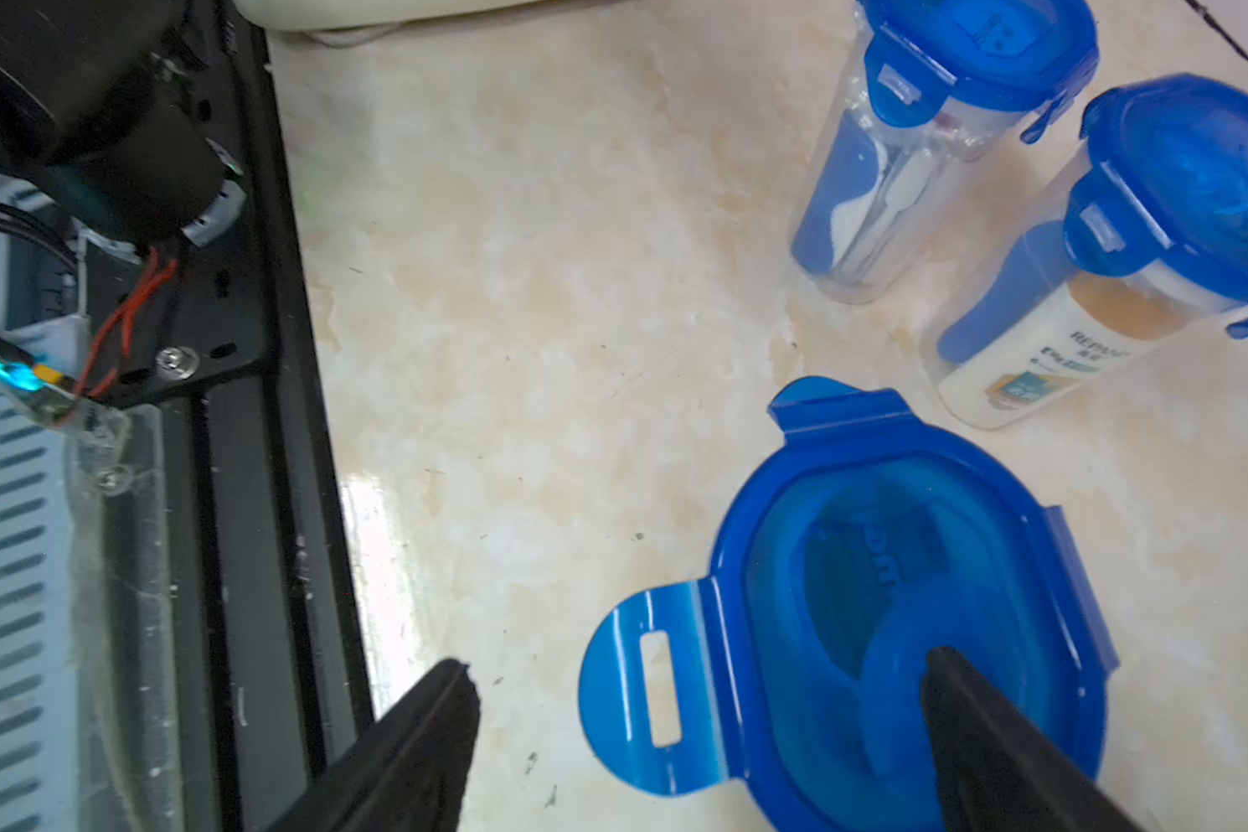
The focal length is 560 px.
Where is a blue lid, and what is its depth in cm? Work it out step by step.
Position in the image: (982, 27)
Endpoints: (866, 19), (1096, 45)
Size in the image = √((1096 - 866)² + (45 - 19)²) = 231 px
True size ≈ 8.6 cm
Depth = focal length · true size / size in the image = 560 · 8.6 / 231 = 20.8 cm
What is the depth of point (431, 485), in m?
0.258
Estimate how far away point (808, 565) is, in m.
0.123
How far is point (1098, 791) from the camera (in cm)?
6.5
